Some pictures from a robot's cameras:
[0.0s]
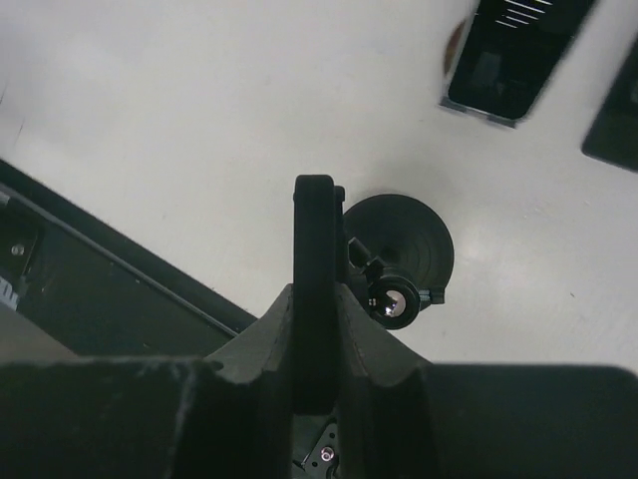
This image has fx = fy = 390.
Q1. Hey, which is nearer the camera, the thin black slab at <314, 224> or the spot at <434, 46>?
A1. The thin black slab at <314, 224>.

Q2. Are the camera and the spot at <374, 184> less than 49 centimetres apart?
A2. Yes.

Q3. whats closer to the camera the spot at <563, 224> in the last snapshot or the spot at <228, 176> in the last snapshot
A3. The spot at <563, 224> in the last snapshot.

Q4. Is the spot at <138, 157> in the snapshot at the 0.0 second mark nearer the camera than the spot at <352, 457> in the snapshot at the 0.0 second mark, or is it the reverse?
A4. The spot at <352, 457> in the snapshot at the 0.0 second mark.

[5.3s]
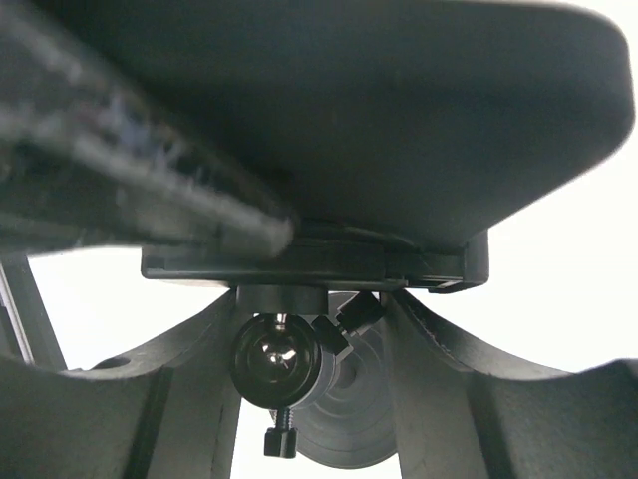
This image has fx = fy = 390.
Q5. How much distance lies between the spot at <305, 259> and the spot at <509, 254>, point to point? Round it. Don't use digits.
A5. Twenty-two centimetres.

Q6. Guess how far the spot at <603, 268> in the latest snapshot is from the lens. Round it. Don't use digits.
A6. Twenty-six centimetres.

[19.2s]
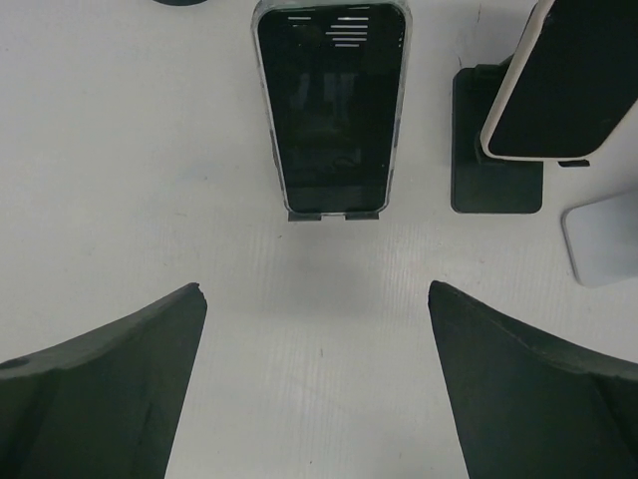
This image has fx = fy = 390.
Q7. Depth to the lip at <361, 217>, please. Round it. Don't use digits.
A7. Twenty-nine centimetres.

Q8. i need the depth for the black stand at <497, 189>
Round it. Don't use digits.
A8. Thirty-one centimetres.

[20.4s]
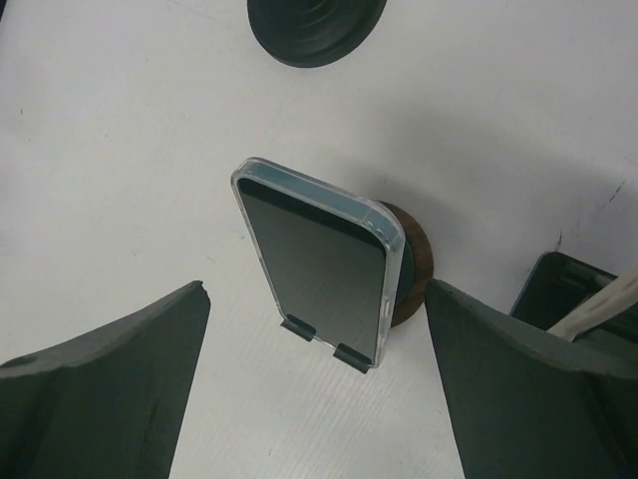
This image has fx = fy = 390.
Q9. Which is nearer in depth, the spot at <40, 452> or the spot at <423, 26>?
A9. The spot at <40, 452>.

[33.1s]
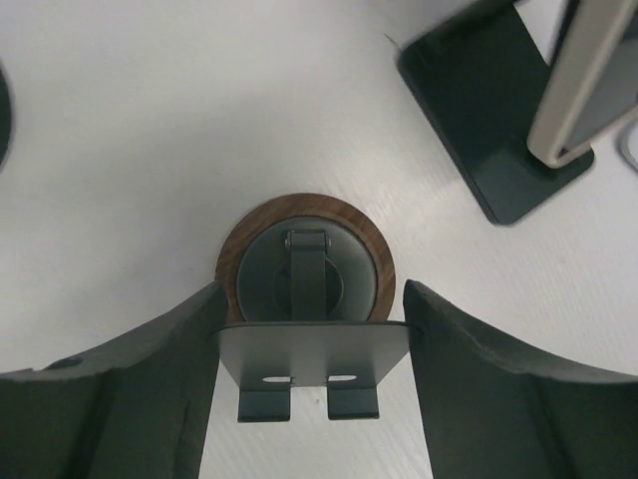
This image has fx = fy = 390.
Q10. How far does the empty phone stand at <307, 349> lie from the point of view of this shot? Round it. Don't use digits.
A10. Thirteen centimetres.

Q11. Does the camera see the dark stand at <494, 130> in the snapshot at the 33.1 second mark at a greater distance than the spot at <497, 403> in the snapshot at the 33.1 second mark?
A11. Yes.

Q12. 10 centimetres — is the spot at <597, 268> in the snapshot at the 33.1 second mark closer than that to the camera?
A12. No.

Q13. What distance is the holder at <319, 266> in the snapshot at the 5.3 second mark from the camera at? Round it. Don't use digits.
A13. Ten centimetres.

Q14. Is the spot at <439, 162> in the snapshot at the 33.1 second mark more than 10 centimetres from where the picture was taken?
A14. Yes.

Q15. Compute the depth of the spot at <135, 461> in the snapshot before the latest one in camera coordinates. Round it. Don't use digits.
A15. Nine centimetres.

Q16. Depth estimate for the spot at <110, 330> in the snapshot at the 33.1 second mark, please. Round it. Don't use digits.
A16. Twenty centimetres.

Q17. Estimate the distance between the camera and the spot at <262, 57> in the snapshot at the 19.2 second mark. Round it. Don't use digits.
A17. Nineteen centimetres.

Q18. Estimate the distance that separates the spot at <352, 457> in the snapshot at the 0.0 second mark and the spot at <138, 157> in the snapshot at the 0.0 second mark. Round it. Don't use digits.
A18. Forty-five centimetres.

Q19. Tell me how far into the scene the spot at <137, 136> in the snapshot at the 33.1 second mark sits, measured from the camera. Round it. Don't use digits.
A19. Twenty centimetres.

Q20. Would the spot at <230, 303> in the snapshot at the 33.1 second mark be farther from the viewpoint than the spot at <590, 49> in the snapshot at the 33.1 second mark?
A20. Yes.

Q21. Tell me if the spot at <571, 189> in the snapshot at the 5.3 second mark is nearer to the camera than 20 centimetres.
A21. No.

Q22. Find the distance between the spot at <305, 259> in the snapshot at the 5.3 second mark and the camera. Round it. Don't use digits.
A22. Ten centimetres.

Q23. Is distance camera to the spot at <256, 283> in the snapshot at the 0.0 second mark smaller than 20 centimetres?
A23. No.

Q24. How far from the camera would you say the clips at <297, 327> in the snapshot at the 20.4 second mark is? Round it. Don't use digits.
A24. Twenty-six centimetres.

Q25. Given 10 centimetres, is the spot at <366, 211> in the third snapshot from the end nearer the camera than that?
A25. No.

